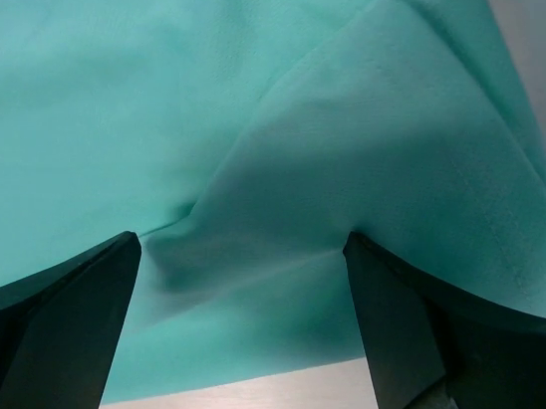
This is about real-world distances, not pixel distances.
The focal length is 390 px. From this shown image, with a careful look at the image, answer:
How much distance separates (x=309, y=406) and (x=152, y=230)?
4.59 inches

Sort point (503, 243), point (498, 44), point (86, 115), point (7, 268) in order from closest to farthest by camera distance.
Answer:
point (498, 44) < point (503, 243) < point (86, 115) < point (7, 268)

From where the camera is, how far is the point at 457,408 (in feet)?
0.238

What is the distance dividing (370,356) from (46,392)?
9.2cm

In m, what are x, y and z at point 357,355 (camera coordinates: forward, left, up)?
(0.172, -0.037, -0.066)

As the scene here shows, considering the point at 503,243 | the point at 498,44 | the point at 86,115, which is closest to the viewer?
the point at 498,44

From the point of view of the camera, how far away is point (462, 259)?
0.463 ft

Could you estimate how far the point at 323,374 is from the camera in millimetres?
184

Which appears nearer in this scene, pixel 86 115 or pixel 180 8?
pixel 180 8

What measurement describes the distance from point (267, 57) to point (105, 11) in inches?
2.52

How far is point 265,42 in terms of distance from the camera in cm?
13.0

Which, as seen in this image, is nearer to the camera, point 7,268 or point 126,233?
point 126,233

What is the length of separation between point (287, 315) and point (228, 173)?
0.228 ft

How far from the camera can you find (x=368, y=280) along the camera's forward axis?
128 millimetres

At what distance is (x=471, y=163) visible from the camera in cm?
12.7

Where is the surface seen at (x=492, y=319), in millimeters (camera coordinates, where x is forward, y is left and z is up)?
(73, -41, -21)

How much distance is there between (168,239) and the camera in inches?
6.44

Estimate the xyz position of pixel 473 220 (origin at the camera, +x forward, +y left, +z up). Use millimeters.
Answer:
(135, -68, -5)

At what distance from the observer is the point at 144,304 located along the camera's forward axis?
0.180 metres

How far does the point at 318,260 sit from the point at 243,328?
0.055 metres

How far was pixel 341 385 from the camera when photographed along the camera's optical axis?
18.3 centimetres

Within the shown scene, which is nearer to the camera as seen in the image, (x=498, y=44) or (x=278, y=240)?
(x=498, y=44)

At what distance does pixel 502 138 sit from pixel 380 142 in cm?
3.7
